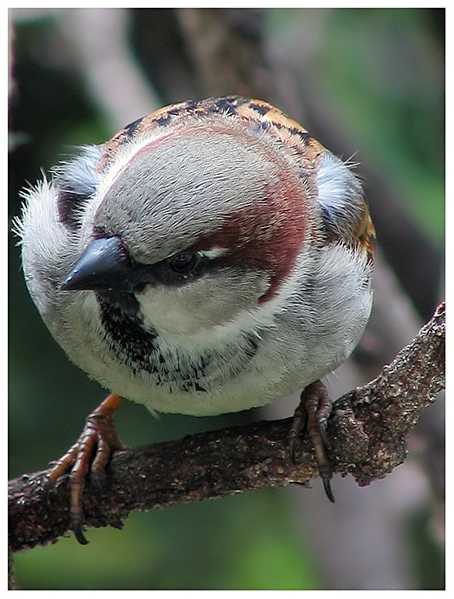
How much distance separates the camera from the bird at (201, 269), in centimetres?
About 18.9 cm.
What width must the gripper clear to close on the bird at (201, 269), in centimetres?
About 7.6 cm.
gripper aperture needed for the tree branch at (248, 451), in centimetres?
About 1.2 cm.
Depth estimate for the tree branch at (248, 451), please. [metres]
About 0.211 m.
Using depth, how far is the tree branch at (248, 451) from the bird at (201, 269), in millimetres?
About 41 mm.
